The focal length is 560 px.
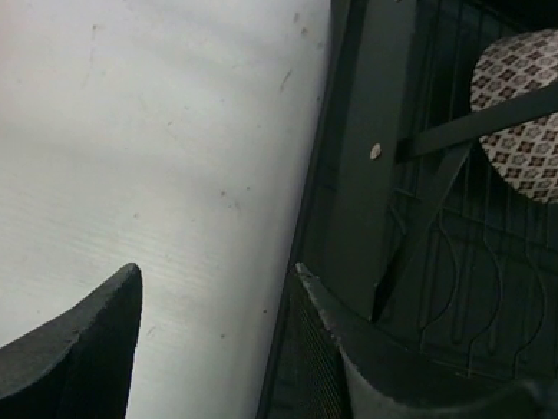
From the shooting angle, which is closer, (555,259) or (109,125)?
(109,125)

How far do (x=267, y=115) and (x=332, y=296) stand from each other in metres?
0.256

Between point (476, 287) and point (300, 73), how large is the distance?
0.608ft

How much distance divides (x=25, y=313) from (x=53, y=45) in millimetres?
151

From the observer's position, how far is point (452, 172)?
0.236 m

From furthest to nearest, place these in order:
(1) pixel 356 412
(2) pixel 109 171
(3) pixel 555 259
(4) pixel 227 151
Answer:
(3) pixel 555 259 → (4) pixel 227 151 → (2) pixel 109 171 → (1) pixel 356 412

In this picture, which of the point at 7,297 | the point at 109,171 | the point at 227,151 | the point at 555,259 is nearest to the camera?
the point at 7,297

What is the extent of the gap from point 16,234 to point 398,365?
0.257 meters

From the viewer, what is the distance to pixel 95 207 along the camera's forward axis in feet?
1.005

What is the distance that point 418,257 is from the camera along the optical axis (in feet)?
1.196

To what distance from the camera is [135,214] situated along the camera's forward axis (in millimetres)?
316

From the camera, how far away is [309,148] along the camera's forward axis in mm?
374

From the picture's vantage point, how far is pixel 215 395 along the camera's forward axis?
0.318m

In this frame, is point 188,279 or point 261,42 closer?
point 188,279

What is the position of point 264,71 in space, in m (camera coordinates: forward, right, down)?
(0.369, -0.010, -0.091)

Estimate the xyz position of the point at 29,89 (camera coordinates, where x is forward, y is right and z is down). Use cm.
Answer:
(30.1, -13.9, -6.7)

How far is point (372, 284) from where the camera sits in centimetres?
25.0

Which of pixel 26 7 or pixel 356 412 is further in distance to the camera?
pixel 26 7

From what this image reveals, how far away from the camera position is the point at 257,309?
338 millimetres

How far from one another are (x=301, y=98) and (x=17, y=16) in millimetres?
181

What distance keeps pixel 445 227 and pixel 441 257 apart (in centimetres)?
2.1

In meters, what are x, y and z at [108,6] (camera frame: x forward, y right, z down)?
(0.329, -0.103, -0.122)

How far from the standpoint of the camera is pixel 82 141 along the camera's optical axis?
309 millimetres
